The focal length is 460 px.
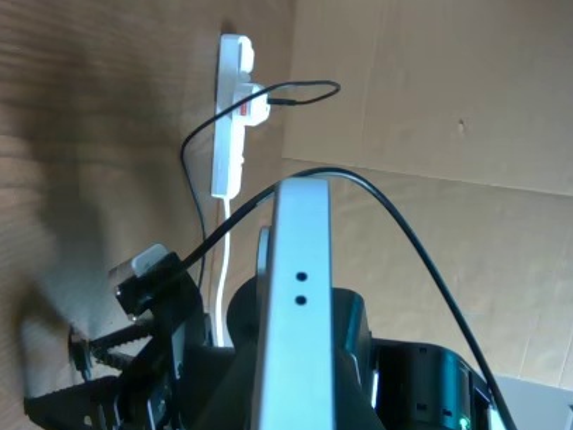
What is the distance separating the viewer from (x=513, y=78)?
0.864 meters

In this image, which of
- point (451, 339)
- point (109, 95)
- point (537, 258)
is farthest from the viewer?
point (451, 339)

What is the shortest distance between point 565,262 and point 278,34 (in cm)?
72.2

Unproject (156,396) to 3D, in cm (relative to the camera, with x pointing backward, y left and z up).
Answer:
(-27.2, 7.7, -10.8)

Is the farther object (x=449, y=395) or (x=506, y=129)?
(x=506, y=129)

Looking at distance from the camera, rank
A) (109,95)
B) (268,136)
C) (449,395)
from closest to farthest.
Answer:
(449,395), (109,95), (268,136)

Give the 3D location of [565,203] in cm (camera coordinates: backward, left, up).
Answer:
(-89.3, -54.7, 2.2)

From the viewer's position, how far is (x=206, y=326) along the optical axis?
0.342m

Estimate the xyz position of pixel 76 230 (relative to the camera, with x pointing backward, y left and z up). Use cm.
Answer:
(-33.1, 15.3, -1.1)

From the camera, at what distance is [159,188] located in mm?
456

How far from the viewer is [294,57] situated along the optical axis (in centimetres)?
96.0

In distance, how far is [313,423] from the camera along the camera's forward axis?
0.066 metres

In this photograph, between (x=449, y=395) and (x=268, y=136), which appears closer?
(x=449, y=395)

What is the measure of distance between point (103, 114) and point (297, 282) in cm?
30.4

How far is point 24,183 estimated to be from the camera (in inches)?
10.80

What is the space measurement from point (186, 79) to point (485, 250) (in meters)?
0.735

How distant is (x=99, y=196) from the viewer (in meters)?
0.353

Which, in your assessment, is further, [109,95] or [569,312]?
[569,312]

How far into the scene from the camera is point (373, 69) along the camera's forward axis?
925mm

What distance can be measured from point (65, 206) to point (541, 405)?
4.055m

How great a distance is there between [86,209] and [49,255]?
4.7 cm

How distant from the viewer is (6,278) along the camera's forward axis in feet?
0.891

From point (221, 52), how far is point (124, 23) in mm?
217
